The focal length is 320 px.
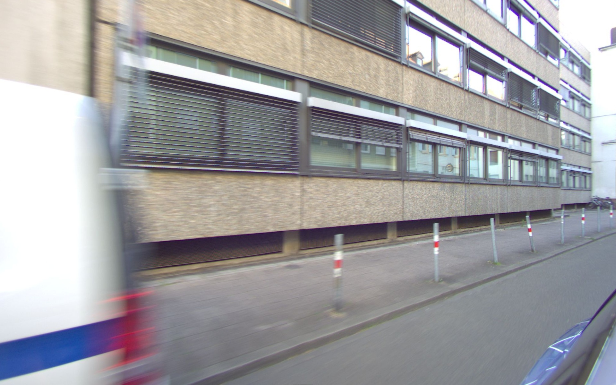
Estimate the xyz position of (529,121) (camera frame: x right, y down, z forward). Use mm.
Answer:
(9996, -2886, 14088)

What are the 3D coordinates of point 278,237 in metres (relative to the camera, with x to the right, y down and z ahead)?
(-0.52, 0.97, 6.65)

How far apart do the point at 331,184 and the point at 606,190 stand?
33812 mm

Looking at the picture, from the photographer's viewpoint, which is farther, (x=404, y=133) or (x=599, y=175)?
(x=599, y=175)

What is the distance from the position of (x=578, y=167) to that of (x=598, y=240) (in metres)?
20.4

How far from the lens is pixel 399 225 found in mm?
9103

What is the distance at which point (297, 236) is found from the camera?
6.93m

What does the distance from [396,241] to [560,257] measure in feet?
12.2

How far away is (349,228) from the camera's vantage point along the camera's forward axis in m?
7.88

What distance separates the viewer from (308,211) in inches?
263

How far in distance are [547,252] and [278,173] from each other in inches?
271

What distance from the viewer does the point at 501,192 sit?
12304 mm

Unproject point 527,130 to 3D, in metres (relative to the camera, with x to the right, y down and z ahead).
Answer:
(9.78, -2.44, 13.93)

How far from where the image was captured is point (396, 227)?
893 cm

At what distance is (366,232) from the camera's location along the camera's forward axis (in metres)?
8.27

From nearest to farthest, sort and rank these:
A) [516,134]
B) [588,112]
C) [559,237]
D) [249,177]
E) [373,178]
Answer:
[249,177] → [373,178] → [559,237] → [516,134] → [588,112]

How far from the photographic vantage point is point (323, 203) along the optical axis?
6.88m

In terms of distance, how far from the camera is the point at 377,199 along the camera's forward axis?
313 inches

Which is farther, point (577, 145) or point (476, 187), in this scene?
point (577, 145)

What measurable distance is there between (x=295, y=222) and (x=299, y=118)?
2.04 meters

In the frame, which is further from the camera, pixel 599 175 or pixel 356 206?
pixel 599 175

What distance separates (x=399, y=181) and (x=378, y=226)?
4.24ft

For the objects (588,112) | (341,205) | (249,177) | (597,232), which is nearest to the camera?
(249,177)
